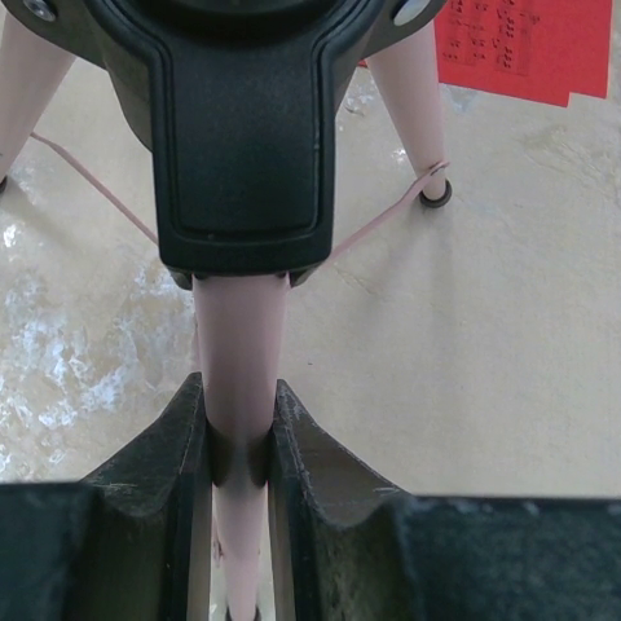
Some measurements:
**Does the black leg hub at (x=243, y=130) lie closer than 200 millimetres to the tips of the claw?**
Yes.

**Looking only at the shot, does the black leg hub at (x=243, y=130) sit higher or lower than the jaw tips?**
Higher.

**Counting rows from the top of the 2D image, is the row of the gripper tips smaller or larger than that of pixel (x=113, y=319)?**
Larger.

